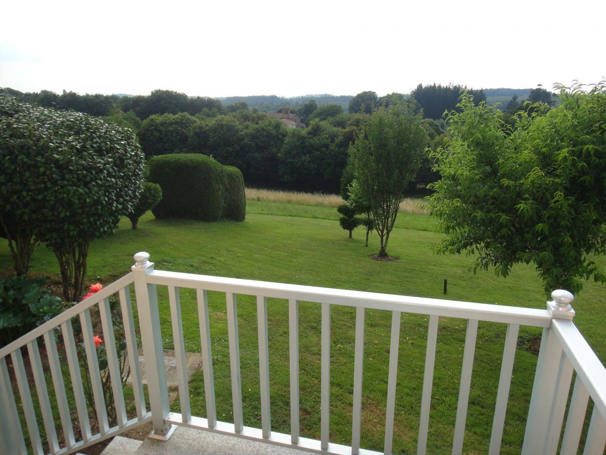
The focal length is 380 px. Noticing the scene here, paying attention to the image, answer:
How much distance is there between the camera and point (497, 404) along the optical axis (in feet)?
4.33

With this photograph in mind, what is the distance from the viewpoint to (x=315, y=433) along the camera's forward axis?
8.17 feet

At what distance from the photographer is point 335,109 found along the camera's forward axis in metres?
42.6

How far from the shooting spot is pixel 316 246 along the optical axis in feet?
28.5

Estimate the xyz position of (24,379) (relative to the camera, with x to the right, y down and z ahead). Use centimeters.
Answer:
(-137, 75, 187)

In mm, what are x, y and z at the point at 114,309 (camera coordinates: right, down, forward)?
(-1242, 542, 2510)

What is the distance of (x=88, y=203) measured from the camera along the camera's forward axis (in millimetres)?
3258

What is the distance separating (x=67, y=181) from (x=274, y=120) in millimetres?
33716

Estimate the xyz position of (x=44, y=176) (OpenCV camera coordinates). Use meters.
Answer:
(-2.15, -0.42, 3.16)

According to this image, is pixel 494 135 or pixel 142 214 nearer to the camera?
pixel 494 135

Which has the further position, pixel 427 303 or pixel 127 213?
pixel 127 213

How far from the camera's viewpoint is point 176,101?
41.3 metres

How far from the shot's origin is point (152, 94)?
39.7 meters

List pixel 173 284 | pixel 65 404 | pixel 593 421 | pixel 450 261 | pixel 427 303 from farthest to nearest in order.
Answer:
pixel 450 261, pixel 65 404, pixel 173 284, pixel 427 303, pixel 593 421

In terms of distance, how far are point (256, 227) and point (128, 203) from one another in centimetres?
658

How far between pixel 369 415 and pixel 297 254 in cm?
511

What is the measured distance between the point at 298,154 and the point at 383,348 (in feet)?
94.3

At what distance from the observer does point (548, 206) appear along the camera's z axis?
11.4 feet

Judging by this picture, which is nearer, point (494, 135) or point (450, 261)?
point (494, 135)

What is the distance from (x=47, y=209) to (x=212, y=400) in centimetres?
251

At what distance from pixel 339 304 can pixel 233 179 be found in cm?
977

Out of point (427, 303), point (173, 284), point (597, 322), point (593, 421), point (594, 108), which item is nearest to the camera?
point (593, 421)

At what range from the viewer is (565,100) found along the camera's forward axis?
3.45 meters
